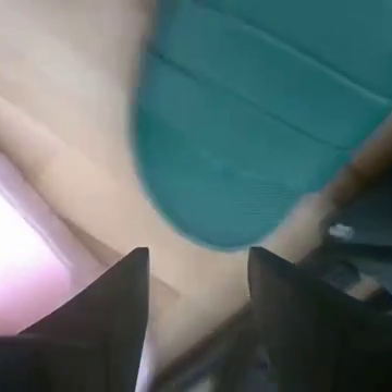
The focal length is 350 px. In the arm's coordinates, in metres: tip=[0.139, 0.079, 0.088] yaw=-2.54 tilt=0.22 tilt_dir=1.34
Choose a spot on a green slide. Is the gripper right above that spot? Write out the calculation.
Green slide: pixel (282, 129)
Where the gripper would land: (218, 158)
Offset right in the picture ≈ 0.029 m
Offset up in the picture ≈ 0.018 m
Picture right, in the arm's axes = (cos(yaw), sin(yaw)) = (cos(-2.54), sin(-2.54)) = (-0.824, -0.566)
Picture up, in the arm's axes = (-sin(yaw), cos(yaw)) = (0.566, -0.824)
Move = offset right · picture right + offset up · picture up = 0.029 · (-0.824, -0.566) + 0.018 · (0.566, -0.824) = (-0.014, -0.031) m
New position = tip + move = (0.139, 0.079) + (-0.014, -0.031) = (0.125, 0.048) m
Length of the move = √((-0.014)² + (-0.031)²) = 0.034 m
Lined up (within 0.02 m)? 0.034 ≥ 0.02, so no
